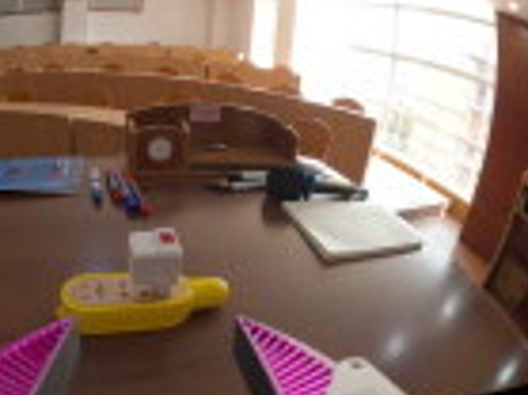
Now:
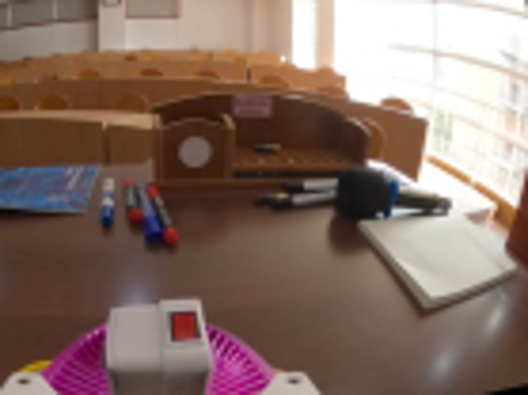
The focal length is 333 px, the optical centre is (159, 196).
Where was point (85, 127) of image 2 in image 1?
[52, 120]
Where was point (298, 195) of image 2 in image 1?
[236, 182]
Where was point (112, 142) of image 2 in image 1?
[77, 134]
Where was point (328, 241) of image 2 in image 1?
[260, 216]
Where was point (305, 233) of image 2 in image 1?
[243, 210]
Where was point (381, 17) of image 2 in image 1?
[342, 19]
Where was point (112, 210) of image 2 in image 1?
[100, 192]
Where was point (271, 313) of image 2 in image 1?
[214, 256]
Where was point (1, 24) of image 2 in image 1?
out of view
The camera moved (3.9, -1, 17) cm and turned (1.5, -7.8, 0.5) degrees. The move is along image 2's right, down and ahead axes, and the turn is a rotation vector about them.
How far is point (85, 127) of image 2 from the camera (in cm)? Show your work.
Match in image 1: (52, 120)
Lens distortion: too large to triangulate
Depth ~ 183.3 cm
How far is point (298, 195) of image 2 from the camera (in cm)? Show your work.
Match in image 1: (236, 182)
Lens distortion: too large to triangulate
Depth ~ 48.3 cm
